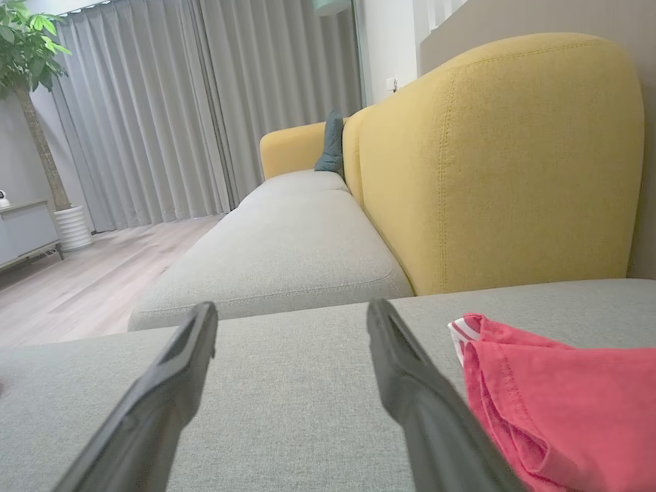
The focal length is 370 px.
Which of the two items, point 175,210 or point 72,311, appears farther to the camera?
point 175,210

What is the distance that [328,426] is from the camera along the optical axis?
0.27 m

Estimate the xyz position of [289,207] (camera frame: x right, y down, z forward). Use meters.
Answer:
(-0.140, -0.138, 1.338)

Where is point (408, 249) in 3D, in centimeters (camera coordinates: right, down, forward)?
(15.1, 0.8, 73.1)

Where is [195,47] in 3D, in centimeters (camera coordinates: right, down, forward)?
(-123.8, -185.5, 351.8)

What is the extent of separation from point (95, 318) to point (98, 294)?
1.205ft

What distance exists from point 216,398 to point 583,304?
1.302ft

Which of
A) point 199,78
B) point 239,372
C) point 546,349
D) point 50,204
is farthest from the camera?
point 199,78

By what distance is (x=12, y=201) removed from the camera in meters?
2.82

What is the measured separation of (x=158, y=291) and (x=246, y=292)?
0.20 meters

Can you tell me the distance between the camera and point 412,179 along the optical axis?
2.165 feet

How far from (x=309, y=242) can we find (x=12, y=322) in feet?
5.72

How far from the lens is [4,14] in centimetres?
262.2

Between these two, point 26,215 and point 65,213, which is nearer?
point 26,215

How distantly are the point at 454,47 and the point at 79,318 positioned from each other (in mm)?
1856

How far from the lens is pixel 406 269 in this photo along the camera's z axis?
774 mm

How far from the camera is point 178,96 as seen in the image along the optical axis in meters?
3.60

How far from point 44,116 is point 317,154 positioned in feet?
8.91

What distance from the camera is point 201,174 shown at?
376.9cm

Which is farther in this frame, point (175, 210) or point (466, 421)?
point (175, 210)

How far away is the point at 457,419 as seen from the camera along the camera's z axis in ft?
0.23

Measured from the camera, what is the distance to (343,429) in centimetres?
26.2

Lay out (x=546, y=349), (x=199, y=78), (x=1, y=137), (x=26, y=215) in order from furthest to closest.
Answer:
1. (x=199, y=78)
2. (x=1, y=137)
3. (x=26, y=215)
4. (x=546, y=349)
